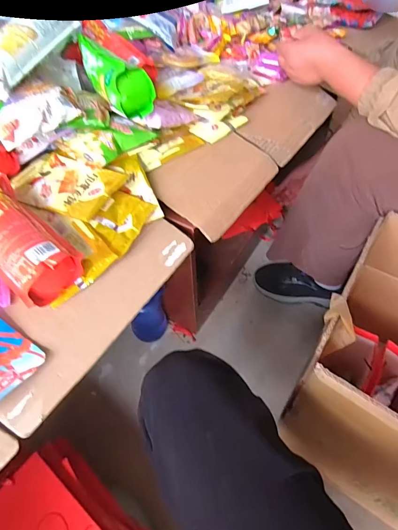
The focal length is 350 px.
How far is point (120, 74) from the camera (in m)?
0.545
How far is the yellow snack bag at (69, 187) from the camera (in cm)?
53.6
